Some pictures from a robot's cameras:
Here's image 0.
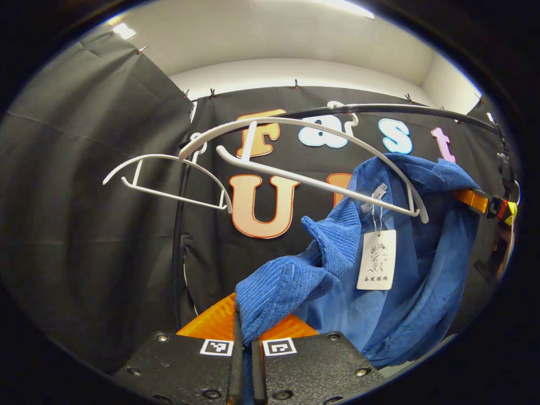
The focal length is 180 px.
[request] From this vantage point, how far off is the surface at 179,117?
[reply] ~80.2 centimeters.
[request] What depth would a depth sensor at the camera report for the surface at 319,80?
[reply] ~114.6 centimeters.
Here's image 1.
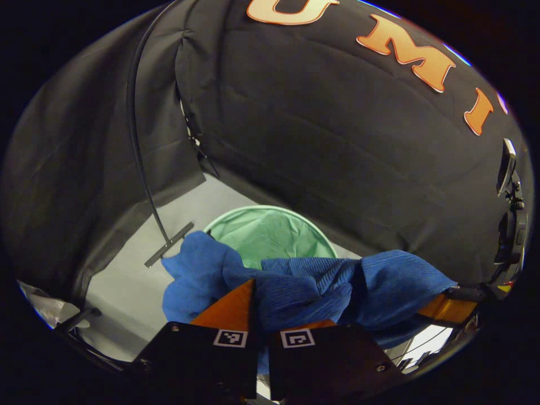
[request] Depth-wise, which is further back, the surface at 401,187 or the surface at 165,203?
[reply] The surface at 165,203.
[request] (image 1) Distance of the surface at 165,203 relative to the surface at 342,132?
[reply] ~83.5 centimeters.
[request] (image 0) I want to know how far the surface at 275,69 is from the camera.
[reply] ~135.1 centimeters.
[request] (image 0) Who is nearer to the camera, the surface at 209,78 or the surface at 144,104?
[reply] The surface at 144,104.
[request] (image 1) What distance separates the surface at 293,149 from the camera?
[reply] ~65.2 centimeters.
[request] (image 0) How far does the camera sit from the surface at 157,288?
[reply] ~59.9 centimeters.
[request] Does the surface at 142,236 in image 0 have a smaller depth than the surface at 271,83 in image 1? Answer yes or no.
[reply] No.
